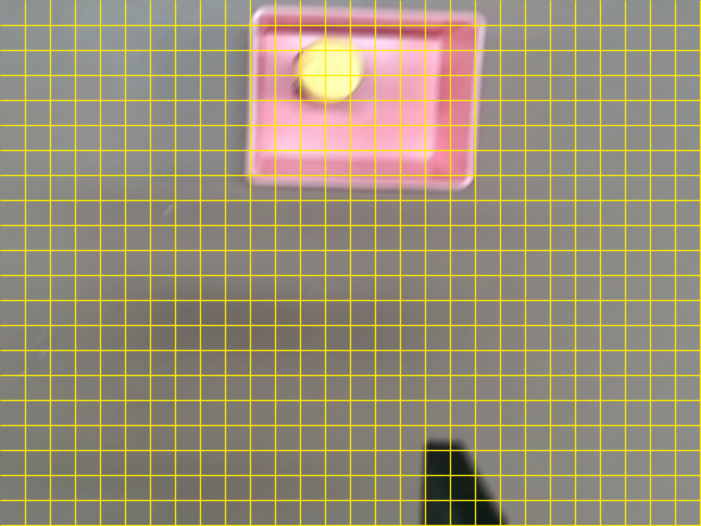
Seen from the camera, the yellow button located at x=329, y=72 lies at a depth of 446 millimeters.
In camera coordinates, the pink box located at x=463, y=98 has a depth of 493 millimeters.
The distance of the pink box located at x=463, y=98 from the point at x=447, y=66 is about 38 millimeters.
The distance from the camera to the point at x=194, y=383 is 574 millimeters.
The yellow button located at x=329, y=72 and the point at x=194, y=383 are 264 millimeters apart.
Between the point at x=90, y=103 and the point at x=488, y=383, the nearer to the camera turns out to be the point at x=90, y=103.
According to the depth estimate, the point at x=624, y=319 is 608 millimeters from the camera.
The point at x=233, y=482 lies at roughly 599 millimeters from the camera.
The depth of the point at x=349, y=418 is 598 millimeters.
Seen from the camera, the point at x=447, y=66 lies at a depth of 519 millimeters.
